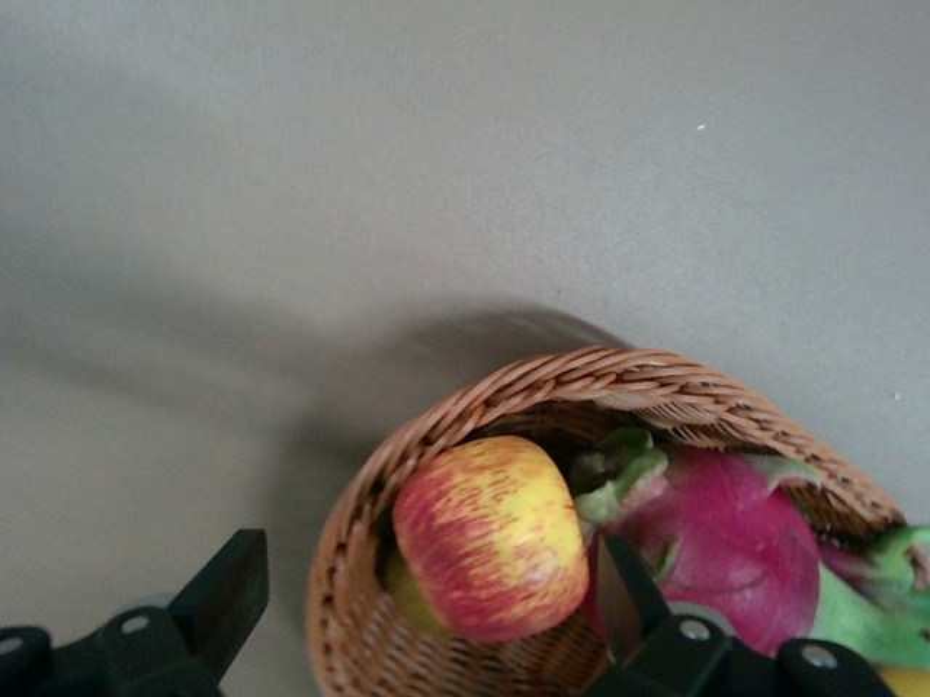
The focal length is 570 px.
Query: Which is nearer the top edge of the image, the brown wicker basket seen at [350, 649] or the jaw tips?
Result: the jaw tips
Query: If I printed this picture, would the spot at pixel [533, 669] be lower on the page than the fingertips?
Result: yes
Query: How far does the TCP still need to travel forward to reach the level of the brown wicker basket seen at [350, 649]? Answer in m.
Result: about 0.079 metres
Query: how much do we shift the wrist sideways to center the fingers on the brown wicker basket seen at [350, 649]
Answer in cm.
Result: left: 4.3 centimetres
